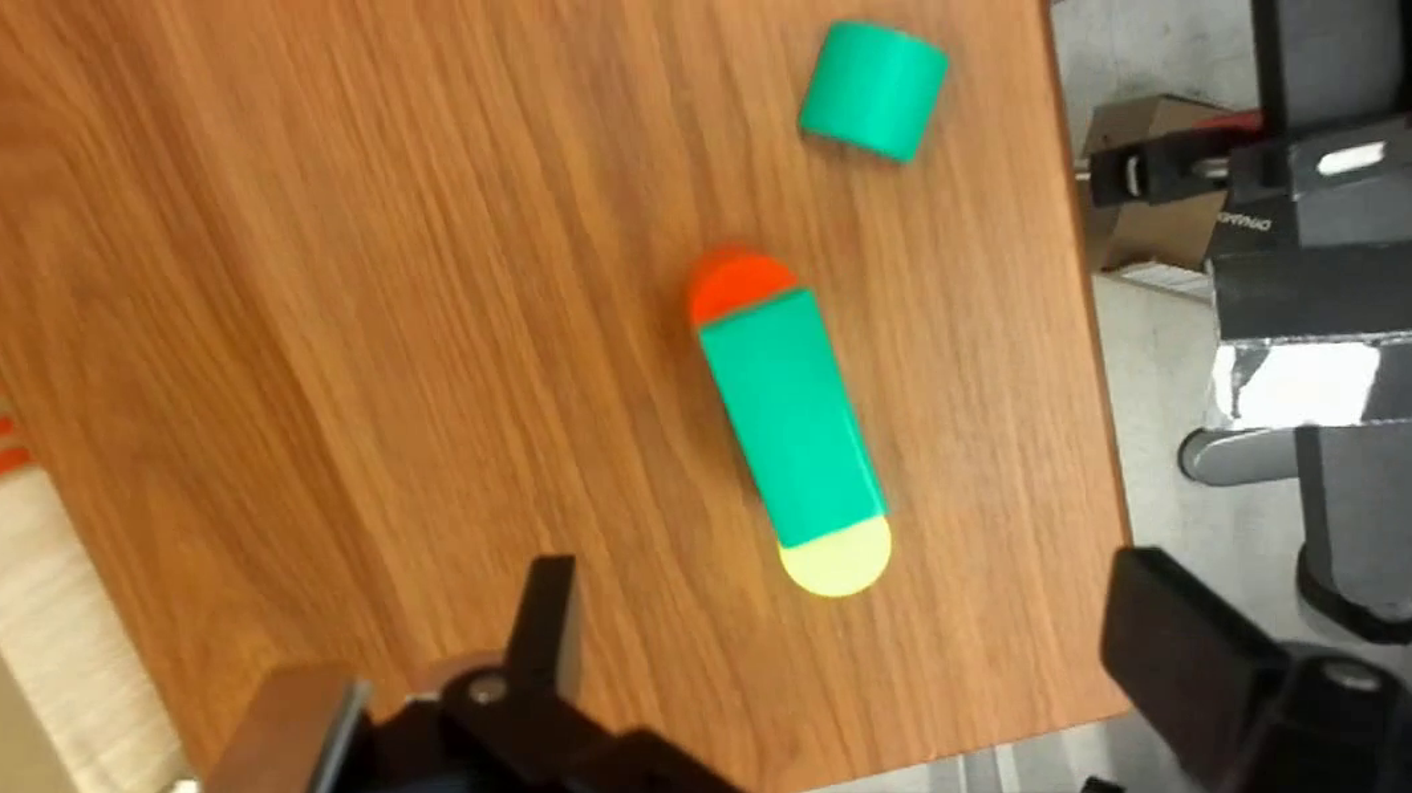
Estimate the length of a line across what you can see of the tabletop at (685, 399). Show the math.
Actual size ≈ 37.2 cm
Opposite edges: (12, 399), (1103, 399)
Size in pixels = 1103 - 12 = 1091 px
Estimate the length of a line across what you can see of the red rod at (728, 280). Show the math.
Actual size ≈ 3.2 cm
Opposite edges: (687, 297), (777, 261)
Size in pixels = √((777 - 687)² + (297 - 261)²) = 97 px
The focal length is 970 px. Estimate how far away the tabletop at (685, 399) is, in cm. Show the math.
Depth = focal length × actual size / size in pixels = 970 × 37.2 / 1091 = 33.1 cm
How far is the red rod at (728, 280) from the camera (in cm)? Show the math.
Depth = focal length × actual size / size in pixels = 970 × 3.2 / 97 = 32.0 cm
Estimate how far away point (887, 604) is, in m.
0.35
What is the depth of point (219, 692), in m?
0.37
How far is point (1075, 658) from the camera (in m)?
0.36
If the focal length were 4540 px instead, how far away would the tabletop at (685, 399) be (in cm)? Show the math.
Depth = focal length × actual size / size in pixels = 4540 × 37.2 / 1091 = 154.8 cm
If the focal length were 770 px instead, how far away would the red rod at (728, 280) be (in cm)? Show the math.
Depth = focal length × actual size / size in pixels = 770 × 3.2 / 97 = 25.4 cm
